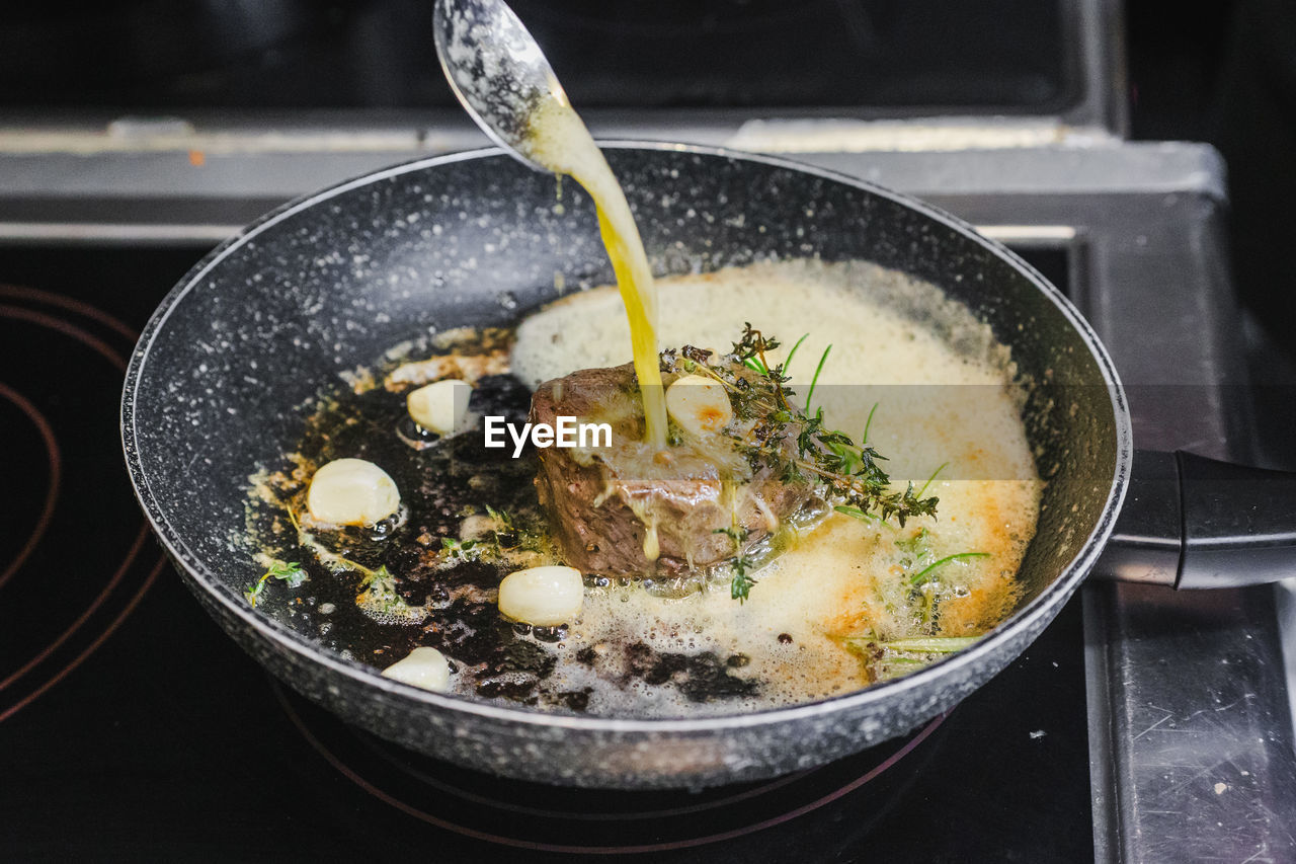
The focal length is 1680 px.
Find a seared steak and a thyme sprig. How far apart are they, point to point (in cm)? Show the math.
Seared steak: pixel (649, 485), depth ≈ 47.1 cm
Thyme sprig: pixel (806, 438), depth ≈ 47.3 cm
Offset across the image ≈ 4.6 cm
Depth offset = 47.3 − 47.1 = 0.2 cm
Straight-line distance = √(offset across the image² + depth offset²) = √(4.6² + 0.2²) = 4.6 cm
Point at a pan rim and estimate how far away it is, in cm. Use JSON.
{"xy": [626, 723], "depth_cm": 38.3}
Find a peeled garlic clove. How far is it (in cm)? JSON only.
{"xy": [351, 493], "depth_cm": 49.7}
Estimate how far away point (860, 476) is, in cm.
48.2
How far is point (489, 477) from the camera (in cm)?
51.8
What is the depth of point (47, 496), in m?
0.526
